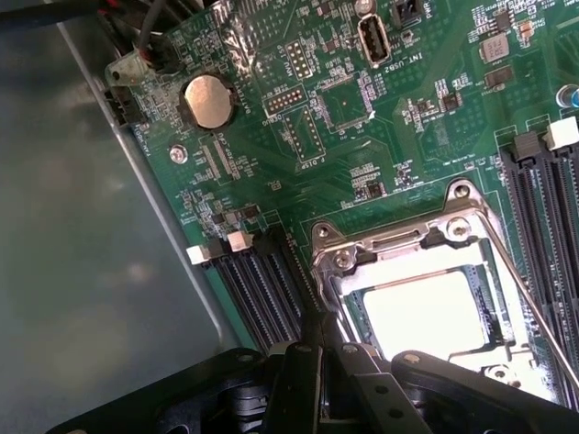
<question>From the viewpoint of this shot, is the grey case wall @ (x=78, y=272) under 9 in away? True or false?</question>
<answer>True</answer>
<question>is the coin battery @ (x=207, y=100) closer than 3 in to the camera
True or false?</question>
<answer>False</answer>
<question>Which is more close to camera, pixel (x=26, y=189) or the cpu cover @ (x=398, y=243)?</question>
<answer>pixel (x=26, y=189)</answer>
<question>Give me the depth of the thin locking lever @ (x=531, y=307). Measure in inches. Round it. Just the number.</question>
<answer>5</answer>
<question>Which is nearest the camera out of pixel (x=551, y=359) and pixel (x=50, y=104)?</question>
<answer>pixel (x=50, y=104)</answer>
